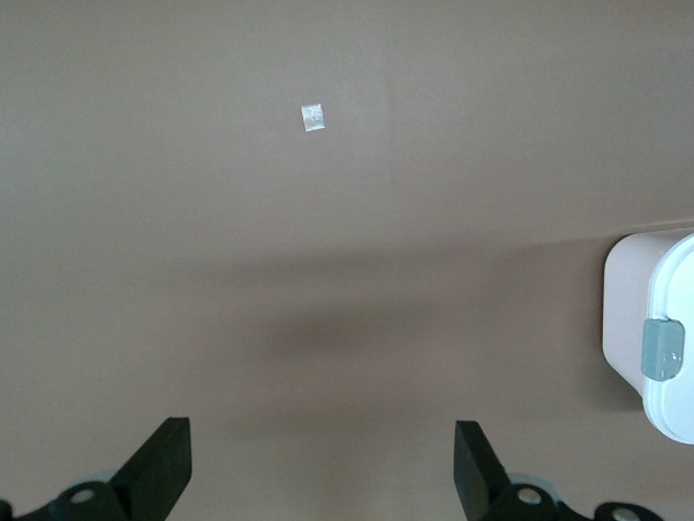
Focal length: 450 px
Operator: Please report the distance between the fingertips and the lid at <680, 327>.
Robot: around 43.3 cm
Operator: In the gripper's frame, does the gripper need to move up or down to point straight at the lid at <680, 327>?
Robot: down
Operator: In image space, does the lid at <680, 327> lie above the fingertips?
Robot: yes
